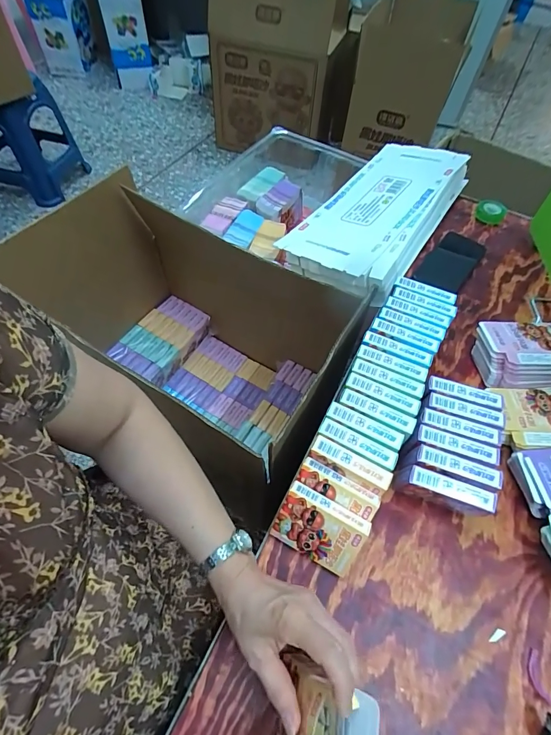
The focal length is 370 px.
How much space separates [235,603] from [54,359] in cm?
25.3

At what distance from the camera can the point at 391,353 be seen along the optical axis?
499 millimetres

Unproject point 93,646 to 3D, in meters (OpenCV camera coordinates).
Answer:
(-0.146, 0.224, 0.301)

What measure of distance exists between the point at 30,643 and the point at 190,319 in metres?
0.872

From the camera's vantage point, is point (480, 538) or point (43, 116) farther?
point (43, 116)

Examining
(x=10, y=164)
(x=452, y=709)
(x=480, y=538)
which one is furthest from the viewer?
(x=10, y=164)

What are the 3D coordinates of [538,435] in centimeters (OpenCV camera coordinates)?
(34.5, 9.0, 49.1)

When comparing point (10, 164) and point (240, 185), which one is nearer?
point (240, 185)

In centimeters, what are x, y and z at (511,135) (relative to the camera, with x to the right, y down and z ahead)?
(129.3, -127.0, 205.3)

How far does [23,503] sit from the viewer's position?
214mm

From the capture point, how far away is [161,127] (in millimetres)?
2073

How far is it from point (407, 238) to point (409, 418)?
1.139 ft

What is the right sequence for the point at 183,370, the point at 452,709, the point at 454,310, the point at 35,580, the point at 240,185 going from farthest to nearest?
the point at 183,370, the point at 240,185, the point at 454,310, the point at 452,709, the point at 35,580

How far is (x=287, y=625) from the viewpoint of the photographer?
300mm

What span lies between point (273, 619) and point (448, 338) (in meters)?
0.473

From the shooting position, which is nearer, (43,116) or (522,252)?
(522,252)

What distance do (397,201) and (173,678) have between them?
79.0cm

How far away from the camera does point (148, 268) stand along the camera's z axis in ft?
3.079

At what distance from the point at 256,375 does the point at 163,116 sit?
6.591 ft

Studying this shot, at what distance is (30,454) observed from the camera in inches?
8.79

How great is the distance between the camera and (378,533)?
1.446 feet

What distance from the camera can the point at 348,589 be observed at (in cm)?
41.1

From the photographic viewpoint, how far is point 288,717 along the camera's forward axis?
0.290 metres
